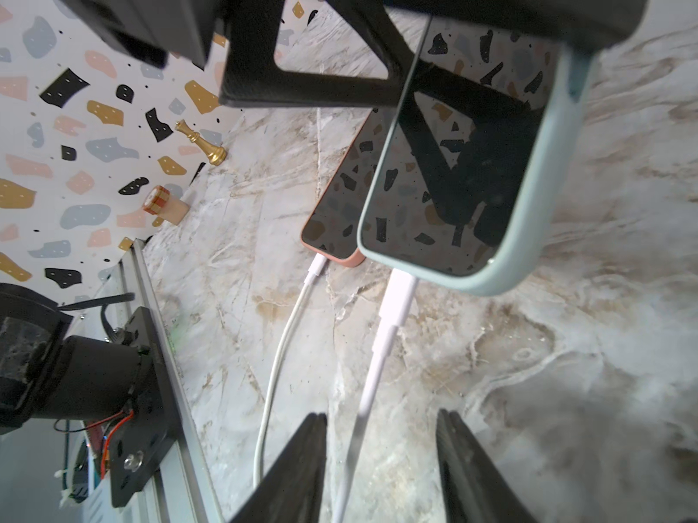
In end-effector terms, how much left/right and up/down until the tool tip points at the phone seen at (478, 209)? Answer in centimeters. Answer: 2cm to the right, 6cm up.
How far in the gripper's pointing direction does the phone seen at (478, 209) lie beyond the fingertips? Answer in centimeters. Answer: 1cm.
